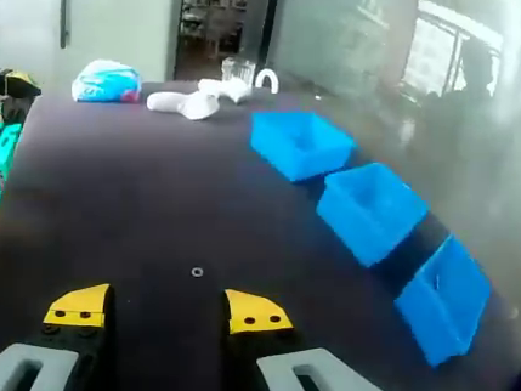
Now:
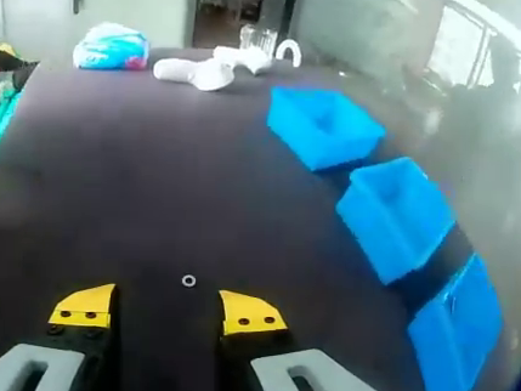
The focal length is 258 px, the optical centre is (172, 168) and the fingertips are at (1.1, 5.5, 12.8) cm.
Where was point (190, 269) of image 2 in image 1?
[196, 265]
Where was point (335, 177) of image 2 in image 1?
[314, 186]
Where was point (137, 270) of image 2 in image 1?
[139, 272]
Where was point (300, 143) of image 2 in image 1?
[280, 159]
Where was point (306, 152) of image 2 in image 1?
[286, 166]
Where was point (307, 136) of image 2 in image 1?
[287, 152]
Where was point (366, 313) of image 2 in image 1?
[353, 296]
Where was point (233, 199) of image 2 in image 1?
[226, 208]
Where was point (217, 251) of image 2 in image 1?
[217, 251]
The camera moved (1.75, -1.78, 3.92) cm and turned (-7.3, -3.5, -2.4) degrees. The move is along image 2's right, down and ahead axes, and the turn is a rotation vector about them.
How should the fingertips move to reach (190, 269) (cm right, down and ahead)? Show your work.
In image 1: (196, 265)
Lens distortion: small
Without the rotation = (196, 265) rotated by (7.3, 3.5, 2.4) degrees = (207, 231)
Parallax in y = 231 − 269 = -38 px
Pixels from centre = 231 − 168 = 63 px
Depth = (focal length × move down − pixels from centre × move ahead) / parallax = (258 × (-1.78) − 63 × 3.92) / (-38) = (-459.24 − 246.96) / (-38) = -706.2 / (-38) = 18.6 cm
Right of the camera ≈ 1.4 cm
Down from the camera ≈ 7.8 cm
From the fingertips = (right, down, depth) − fingertips = (1.4, 7.8, 18.6) − (1.1, 5.5, 12.8) = (0.3, 2.3, 5.8) cm
Between the fingers? no
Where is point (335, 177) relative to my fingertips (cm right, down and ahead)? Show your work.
In image 1: (314, 186)
Lens distortion: too large to triangulate
Depth ≈ 27.5 cm
Right of the camera ≈ 20.3 cm
Down from the camera ≈ 1.2 cm
From the fingertips = (right, down, depth) − fingertips = (20.3, 1.2, 27.5) − (1.1, 5.5, 12.8) = (19.2, -4.3, 14.7) cm
Between the fingers? no
